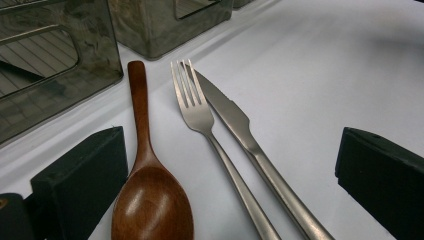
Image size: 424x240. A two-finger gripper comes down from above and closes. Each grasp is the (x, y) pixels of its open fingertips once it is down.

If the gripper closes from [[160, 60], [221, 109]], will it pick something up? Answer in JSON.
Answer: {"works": false, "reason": "blocked"}

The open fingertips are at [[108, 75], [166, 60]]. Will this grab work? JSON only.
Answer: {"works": false, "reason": "misses"}

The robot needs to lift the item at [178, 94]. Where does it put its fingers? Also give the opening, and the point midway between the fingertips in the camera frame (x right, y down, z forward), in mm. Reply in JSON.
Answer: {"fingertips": [[159, 91], [205, 79]], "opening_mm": 45, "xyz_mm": [-26, -31, 198]}

